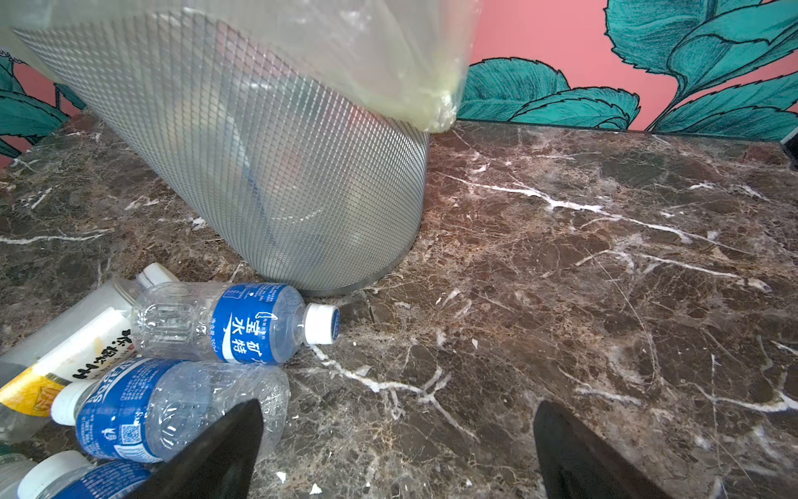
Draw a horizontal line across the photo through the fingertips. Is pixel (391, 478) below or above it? below
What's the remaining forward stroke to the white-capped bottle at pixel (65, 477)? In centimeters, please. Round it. 4 centimeters
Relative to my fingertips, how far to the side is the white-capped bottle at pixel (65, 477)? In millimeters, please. left 215 millimeters
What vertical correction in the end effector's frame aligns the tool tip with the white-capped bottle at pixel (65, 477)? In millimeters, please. down 114 millimeters
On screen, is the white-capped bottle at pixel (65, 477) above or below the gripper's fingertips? below
